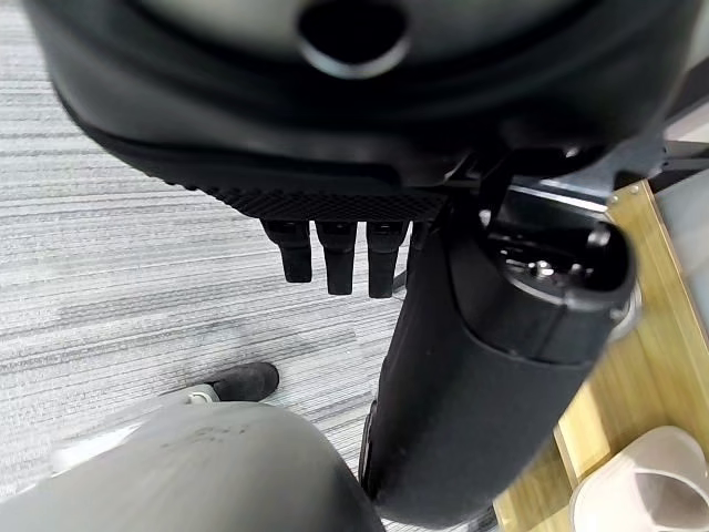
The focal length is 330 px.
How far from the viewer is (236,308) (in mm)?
557

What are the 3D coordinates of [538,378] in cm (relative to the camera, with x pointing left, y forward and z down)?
(-2.6, 5.3, 1.6)

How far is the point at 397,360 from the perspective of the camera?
0.227 feet

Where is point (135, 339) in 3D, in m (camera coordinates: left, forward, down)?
(0.352, 0.506, 0.091)

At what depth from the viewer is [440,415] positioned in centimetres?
6.2

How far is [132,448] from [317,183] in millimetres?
105

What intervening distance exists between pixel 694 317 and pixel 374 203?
0.574 meters

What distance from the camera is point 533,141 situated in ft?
0.167

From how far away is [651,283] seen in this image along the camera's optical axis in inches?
18.77

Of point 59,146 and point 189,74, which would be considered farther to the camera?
point 59,146

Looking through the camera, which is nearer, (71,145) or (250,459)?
(250,459)

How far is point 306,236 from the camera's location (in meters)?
0.138

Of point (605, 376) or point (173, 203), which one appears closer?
point (605, 376)

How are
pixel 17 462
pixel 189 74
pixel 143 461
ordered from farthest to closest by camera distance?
pixel 17 462, pixel 143 461, pixel 189 74

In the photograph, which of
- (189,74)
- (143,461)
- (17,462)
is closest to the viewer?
(189,74)

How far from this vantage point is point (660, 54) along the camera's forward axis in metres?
0.042

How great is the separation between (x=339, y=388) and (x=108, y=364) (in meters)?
0.351

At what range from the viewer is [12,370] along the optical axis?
0.454m

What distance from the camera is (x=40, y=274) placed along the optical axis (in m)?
0.479

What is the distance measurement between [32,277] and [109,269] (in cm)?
9.3

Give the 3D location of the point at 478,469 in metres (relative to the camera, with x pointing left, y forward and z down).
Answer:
(-0.021, 0.066, 0.037)

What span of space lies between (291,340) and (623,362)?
49.5 centimetres

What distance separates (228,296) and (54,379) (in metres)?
0.252
